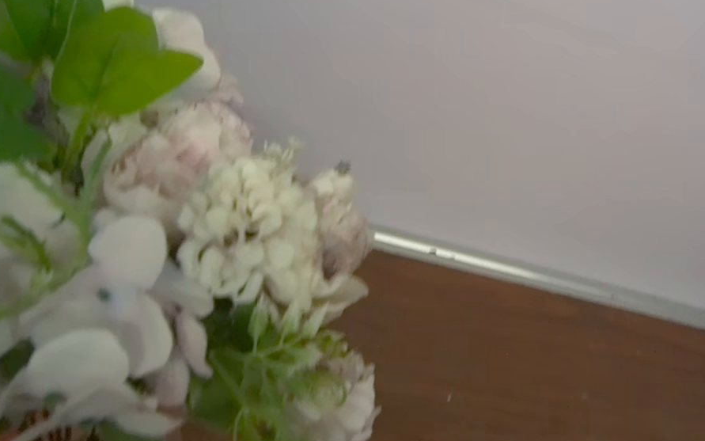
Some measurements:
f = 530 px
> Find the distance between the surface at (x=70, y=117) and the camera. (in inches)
7.8 in
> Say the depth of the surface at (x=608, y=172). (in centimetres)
56.0 cm
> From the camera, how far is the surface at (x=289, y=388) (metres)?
0.199 m
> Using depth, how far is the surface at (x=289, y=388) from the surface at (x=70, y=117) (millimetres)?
113 mm
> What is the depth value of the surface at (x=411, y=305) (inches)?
22.7 in
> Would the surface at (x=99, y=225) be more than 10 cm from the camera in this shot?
yep
